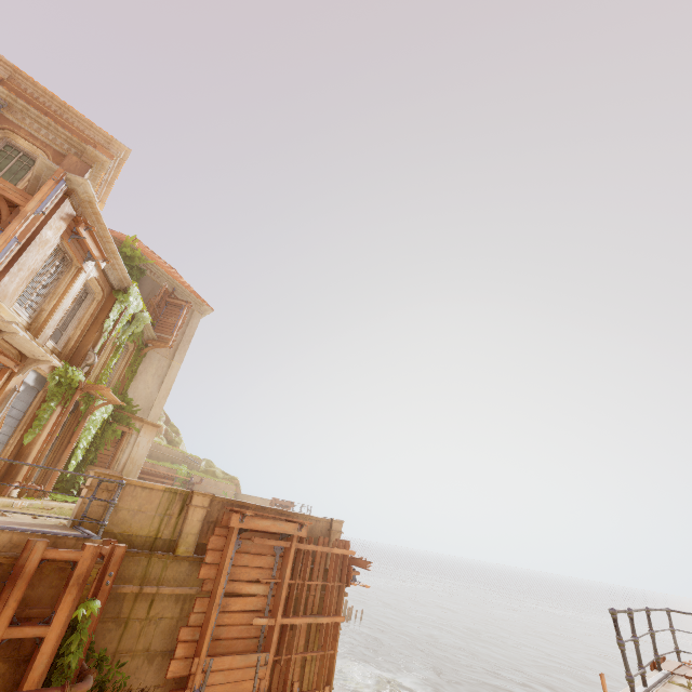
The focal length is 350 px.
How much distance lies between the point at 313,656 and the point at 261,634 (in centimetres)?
222

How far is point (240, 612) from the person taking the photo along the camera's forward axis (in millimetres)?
9203

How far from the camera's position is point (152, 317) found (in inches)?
819

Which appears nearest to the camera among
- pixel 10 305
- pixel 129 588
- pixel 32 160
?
pixel 129 588

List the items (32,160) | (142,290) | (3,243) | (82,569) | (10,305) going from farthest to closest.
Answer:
(142,290)
(32,160)
(10,305)
(3,243)
(82,569)

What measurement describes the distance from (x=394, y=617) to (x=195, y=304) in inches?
1854

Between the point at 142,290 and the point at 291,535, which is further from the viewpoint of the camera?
the point at 142,290

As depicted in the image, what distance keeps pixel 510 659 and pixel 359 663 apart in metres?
19.4

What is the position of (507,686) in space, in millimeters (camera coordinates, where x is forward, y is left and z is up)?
(27469, -12833, -26997)

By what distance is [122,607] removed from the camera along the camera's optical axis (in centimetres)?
764

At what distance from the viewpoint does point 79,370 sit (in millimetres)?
13758

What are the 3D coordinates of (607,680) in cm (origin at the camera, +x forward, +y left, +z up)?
(3366, -2540, -3255)

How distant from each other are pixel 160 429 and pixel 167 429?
1.75 m

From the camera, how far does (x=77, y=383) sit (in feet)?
44.6

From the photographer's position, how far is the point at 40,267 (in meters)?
10.8

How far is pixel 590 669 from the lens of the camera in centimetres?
3656

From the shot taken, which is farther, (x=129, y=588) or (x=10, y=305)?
(x=10, y=305)

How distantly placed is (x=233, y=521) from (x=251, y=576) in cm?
183

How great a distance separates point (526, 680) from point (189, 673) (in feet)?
117

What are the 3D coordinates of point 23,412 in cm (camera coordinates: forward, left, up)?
(1207, 1126, -232)

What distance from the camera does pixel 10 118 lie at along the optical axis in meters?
13.0

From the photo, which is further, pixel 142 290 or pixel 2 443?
pixel 142 290

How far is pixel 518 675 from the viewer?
30609 millimetres
